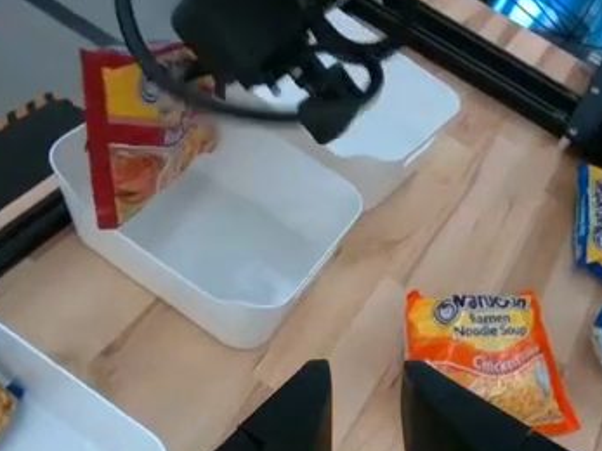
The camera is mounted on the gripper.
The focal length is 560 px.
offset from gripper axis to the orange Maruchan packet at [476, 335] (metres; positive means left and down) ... (-0.11, 0.12)
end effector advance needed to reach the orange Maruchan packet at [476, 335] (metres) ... 0.30
